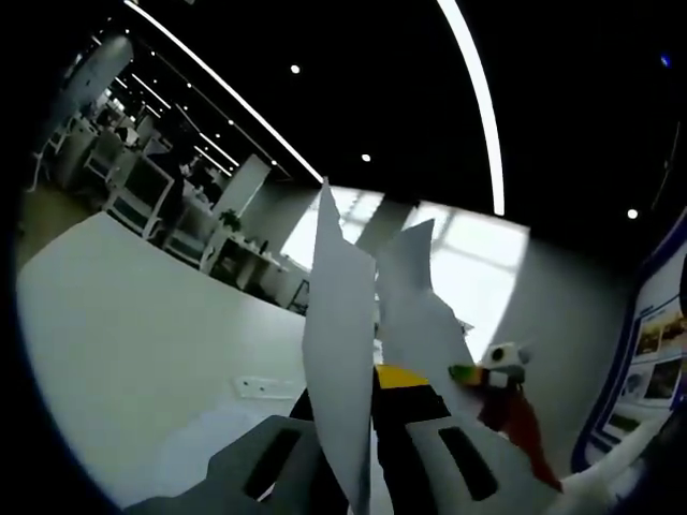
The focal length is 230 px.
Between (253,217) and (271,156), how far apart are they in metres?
2.063

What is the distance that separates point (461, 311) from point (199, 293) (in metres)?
2.512

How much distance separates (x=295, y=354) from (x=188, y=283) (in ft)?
1.299

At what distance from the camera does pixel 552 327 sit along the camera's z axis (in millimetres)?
1732

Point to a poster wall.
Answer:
(656,353)

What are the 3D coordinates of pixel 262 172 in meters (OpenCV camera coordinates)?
(-2.651, -2.238, 5.167)

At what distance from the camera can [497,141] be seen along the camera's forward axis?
4.641ft

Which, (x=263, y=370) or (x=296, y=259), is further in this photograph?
(x=296, y=259)

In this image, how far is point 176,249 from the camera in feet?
5.240

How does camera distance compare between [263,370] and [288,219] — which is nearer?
[263,370]

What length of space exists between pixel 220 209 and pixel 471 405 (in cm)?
587.3

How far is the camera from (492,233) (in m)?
2.605

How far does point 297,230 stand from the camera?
4.614m

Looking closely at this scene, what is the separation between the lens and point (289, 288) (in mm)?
3898

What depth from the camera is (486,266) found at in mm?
2462

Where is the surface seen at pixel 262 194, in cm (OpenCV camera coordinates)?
(-328.4, -204.5, 657.9)

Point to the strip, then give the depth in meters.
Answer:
(268, 386), 0.360 meters

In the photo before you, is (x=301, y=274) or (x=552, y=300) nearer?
(x=552, y=300)

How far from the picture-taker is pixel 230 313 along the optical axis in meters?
0.567

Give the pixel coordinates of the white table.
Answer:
(140,323)
